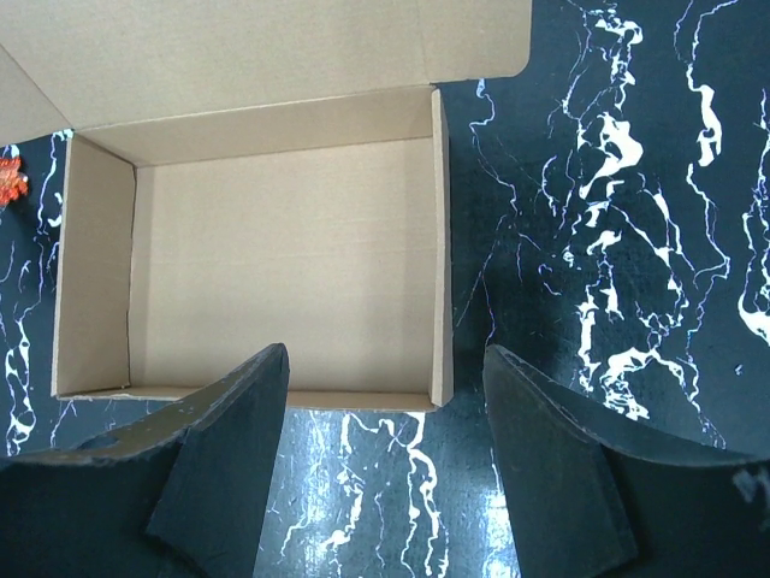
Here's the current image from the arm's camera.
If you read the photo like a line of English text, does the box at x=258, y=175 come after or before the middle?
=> before
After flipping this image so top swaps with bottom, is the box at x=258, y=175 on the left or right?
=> left
